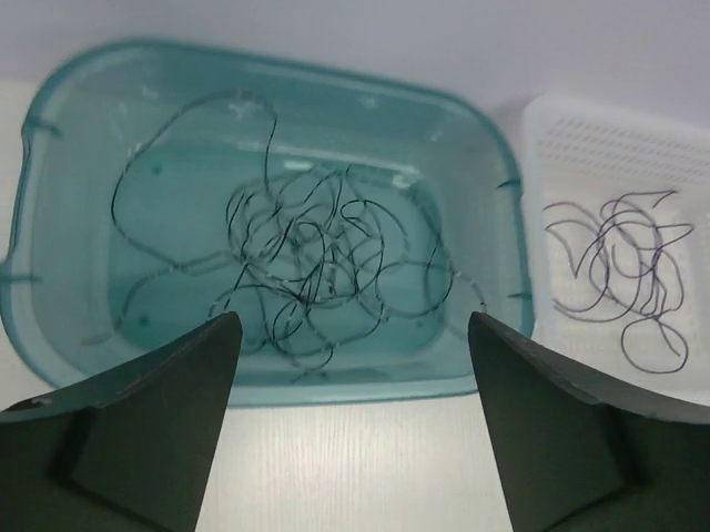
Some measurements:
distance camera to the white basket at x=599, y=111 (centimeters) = 37.9
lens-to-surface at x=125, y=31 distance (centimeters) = 30.8
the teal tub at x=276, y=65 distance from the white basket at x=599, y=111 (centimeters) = 29.0
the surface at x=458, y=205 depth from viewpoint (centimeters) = 42.3
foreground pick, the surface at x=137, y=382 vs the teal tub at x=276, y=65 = surface at x=137, y=382
